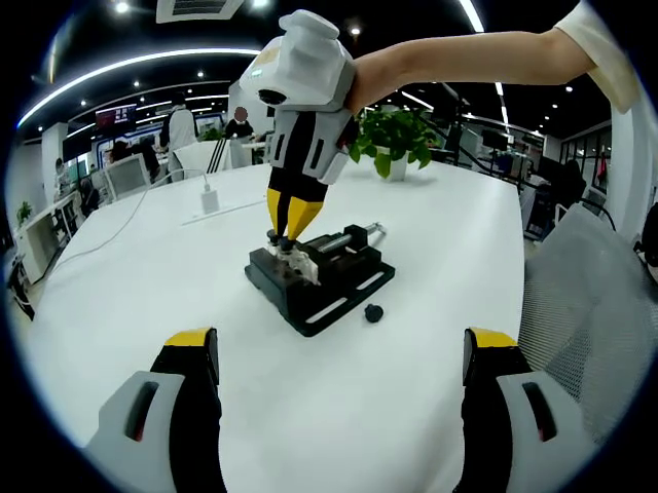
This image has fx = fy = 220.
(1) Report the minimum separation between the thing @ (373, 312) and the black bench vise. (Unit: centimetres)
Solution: 1.7 centimeters.
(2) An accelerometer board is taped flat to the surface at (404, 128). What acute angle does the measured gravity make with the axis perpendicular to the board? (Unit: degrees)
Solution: 69°.
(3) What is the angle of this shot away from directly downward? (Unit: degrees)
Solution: 60°.
